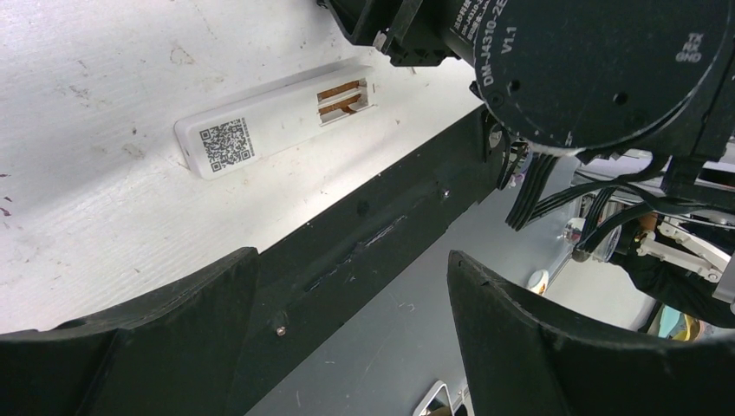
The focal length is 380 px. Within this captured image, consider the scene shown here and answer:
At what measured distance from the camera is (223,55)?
224 millimetres

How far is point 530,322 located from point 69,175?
8.75 inches

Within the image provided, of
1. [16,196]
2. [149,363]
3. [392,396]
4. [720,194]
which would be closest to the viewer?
[149,363]

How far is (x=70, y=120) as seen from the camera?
0.184 metres

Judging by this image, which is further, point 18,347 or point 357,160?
point 357,160

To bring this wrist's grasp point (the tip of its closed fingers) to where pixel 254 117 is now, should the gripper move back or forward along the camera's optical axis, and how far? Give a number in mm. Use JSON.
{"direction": "forward", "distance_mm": 79}

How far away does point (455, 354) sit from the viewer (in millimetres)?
635

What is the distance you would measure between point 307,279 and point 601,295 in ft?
9.190

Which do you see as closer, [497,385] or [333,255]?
[497,385]

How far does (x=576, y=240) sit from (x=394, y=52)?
82.8 cm

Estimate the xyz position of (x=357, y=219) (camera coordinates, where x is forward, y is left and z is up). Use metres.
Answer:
(0.356, 0.007, -0.007)

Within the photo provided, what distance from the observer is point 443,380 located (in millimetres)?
632

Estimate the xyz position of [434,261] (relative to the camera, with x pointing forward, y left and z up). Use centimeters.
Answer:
(48.1, -8.9, -6.2)

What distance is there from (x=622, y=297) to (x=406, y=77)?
2.796 metres

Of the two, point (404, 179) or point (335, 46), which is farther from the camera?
point (404, 179)

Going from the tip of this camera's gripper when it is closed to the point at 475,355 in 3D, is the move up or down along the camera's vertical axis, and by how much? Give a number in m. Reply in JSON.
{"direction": "down", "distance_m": 0.026}

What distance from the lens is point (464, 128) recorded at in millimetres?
433

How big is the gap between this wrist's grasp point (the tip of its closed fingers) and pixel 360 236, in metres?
0.216

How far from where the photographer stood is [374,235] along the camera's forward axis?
0.380 metres

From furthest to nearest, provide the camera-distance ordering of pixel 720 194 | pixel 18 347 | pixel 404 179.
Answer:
pixel 404 179 > pixel 720 194 > pixel 18 347

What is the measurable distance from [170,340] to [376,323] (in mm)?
368

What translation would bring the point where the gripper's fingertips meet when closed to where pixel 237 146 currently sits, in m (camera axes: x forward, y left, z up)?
(0.078, 0.072, 0.057)

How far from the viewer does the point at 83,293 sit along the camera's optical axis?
21.3 cm

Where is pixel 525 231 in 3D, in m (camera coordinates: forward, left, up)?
(0.686, -0.294, -0.035)

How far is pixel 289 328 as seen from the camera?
33.4 cm

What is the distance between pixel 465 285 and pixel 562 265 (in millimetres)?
964

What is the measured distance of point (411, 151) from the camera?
0.379 m
